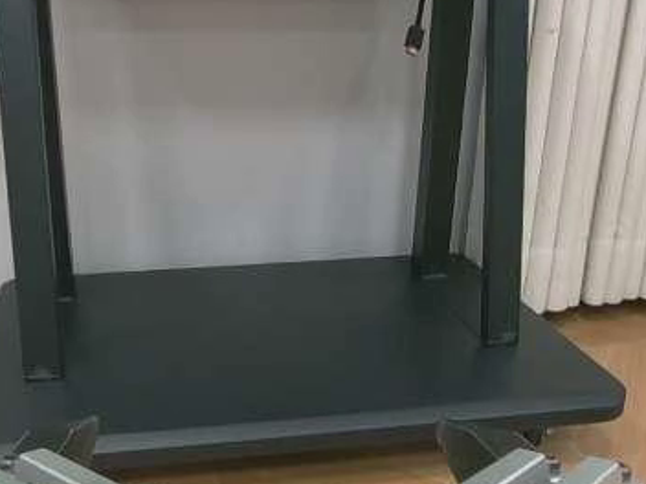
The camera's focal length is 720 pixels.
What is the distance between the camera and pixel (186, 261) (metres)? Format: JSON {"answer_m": 1.091}
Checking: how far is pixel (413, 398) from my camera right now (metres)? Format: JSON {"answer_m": 0.753}
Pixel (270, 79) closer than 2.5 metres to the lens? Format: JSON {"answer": true}
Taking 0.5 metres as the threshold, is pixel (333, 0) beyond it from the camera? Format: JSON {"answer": true}
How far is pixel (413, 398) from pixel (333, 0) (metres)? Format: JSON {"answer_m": 0.577}
